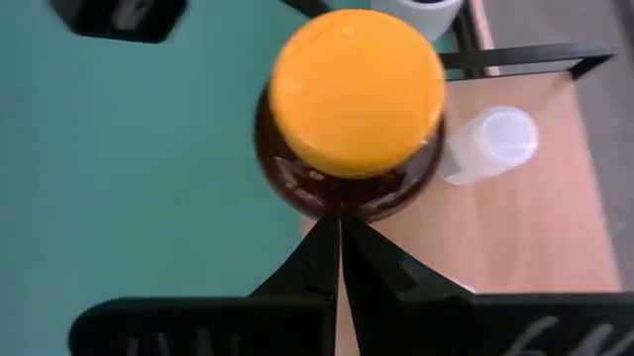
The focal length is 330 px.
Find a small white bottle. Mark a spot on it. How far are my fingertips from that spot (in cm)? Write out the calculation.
Where the fingertips would meet: at (346, 233), depth ≈ 10.9 cm
Small white bottle: at (500, 143), depth ≈ 15.9 cm
Ahead = object depth − fingertip depth = 15.9 − 10.9 = 5.0 cm
Right of the fingertips ≈ 8.1 cm
Down from the fingertips ≈ -3.5 cm
Total distance = √(ahead² + right² + down²) = √(5.0² + 8.1² + (-3.5)²) = 10.1 cm
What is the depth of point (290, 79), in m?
0.078
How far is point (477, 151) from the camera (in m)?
0.161
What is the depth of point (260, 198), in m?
0.367
